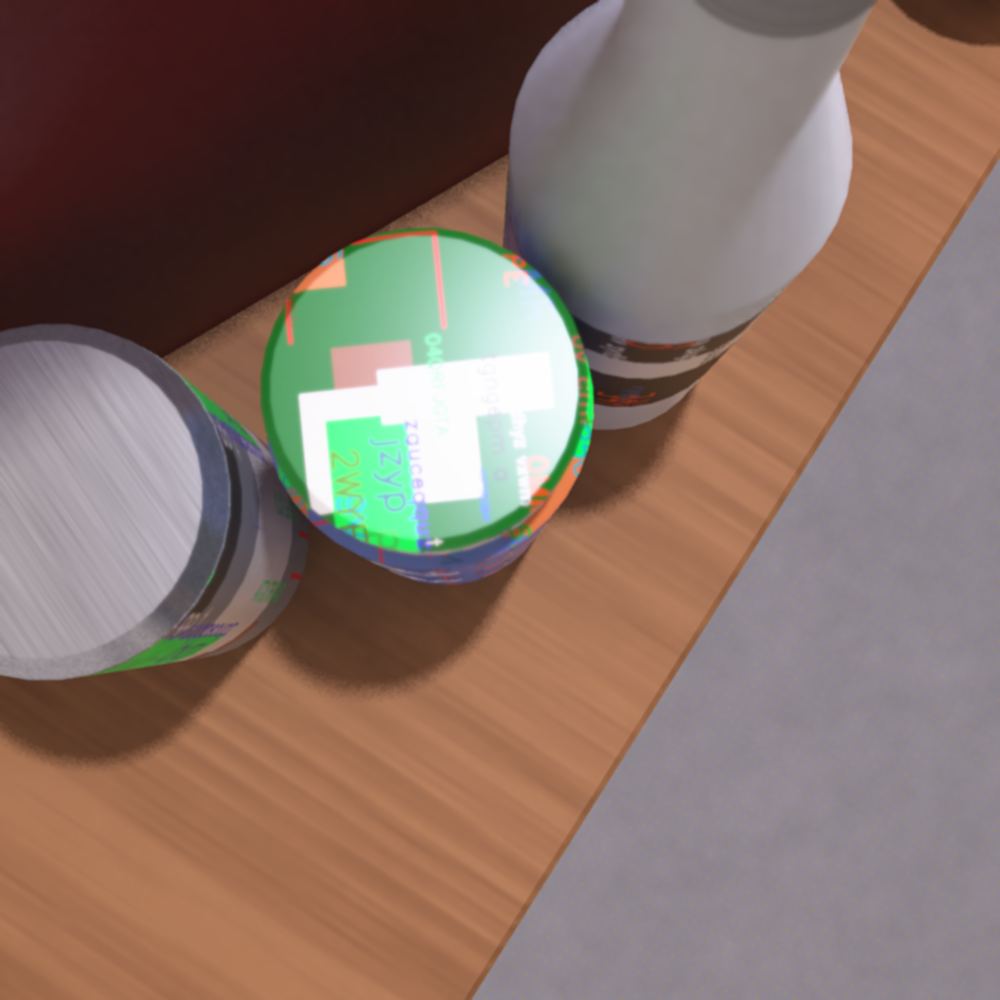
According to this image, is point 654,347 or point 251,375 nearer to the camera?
point 654,347

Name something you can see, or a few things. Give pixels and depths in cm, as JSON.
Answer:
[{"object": "jar", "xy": [427, 402], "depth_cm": 21.7}]

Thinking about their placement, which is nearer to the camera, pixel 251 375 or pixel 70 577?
pixel 70 577

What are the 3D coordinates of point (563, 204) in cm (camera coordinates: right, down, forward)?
(1.0, -4.9, 21.3)

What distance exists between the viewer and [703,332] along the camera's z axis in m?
0.240

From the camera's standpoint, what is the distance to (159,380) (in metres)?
0.239

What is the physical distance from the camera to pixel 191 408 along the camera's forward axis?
0.787 feet

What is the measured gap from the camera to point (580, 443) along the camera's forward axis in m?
0.235

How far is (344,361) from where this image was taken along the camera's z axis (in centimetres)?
21.7

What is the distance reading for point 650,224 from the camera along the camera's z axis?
20.3 cm

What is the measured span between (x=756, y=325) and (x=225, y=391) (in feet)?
0.491

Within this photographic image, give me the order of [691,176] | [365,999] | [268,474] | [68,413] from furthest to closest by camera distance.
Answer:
1. [365,999]
2. [268,474]
3. [68,413]
4. [691,176]

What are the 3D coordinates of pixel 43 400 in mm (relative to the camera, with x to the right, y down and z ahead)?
(-83, -18, 237)

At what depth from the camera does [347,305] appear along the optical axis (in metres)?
0.218

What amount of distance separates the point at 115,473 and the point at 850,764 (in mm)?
1030

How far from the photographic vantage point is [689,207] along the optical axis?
0.647 feet

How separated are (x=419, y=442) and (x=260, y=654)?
0.157 metres

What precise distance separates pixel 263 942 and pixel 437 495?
0.186 metres
